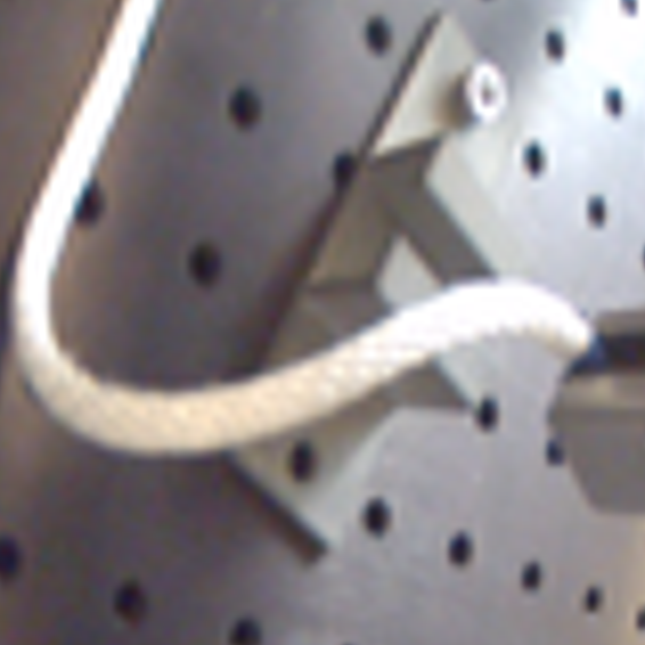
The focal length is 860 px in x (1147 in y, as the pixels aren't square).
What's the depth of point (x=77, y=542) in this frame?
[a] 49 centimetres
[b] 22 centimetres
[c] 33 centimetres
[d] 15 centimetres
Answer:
d
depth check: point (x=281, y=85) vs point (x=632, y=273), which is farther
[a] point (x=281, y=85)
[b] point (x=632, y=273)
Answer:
b
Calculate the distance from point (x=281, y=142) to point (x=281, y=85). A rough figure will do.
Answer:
1 centimetre
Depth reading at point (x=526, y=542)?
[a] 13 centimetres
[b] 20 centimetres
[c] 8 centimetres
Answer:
b
